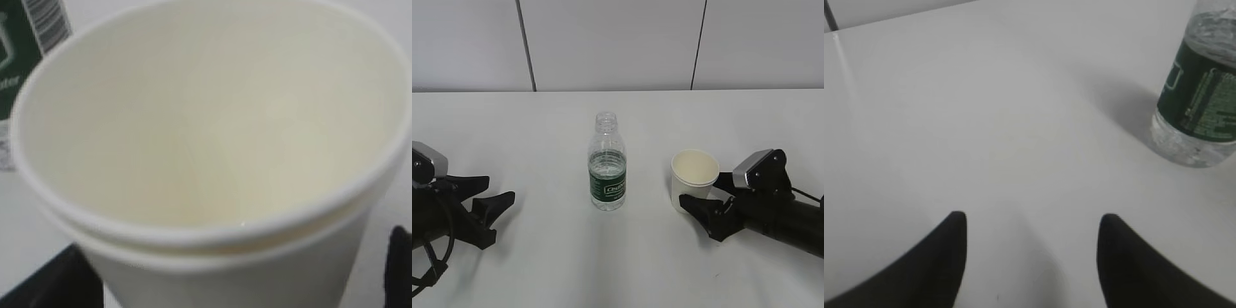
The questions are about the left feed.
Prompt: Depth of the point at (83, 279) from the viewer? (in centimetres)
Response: 10.8 centimetres.

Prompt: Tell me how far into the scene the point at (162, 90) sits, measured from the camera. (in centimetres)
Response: 12.2 centimetres.

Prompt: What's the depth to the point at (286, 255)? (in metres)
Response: 0.073 metres.

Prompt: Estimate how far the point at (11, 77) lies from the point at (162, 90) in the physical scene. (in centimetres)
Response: 8.4 centimetres.

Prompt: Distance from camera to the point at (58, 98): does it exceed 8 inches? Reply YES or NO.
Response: NO.

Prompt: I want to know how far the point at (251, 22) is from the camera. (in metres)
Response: 0.114 metres.

